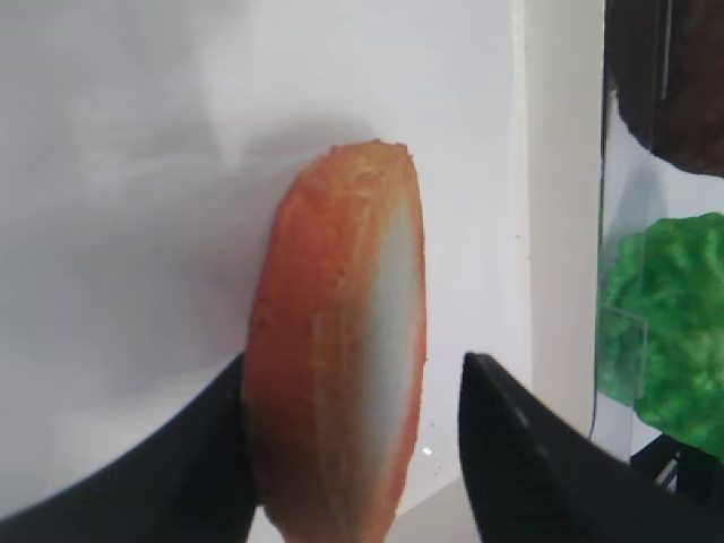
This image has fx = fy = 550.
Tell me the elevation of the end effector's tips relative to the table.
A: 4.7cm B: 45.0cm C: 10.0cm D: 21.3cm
A
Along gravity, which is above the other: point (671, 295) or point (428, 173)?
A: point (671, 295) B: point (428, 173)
A
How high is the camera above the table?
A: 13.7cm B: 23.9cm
A
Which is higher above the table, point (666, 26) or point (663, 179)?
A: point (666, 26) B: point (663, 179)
A
